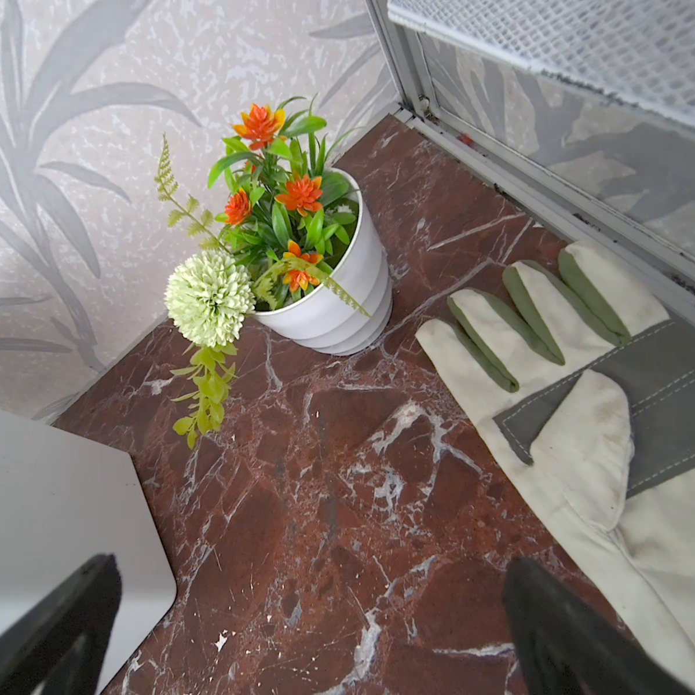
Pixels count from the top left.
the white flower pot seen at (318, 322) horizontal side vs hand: right
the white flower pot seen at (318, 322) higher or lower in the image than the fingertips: higher
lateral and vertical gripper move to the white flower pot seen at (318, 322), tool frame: right: 0.012 m and down: 0.028 m
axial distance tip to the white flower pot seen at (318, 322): 0.212 m
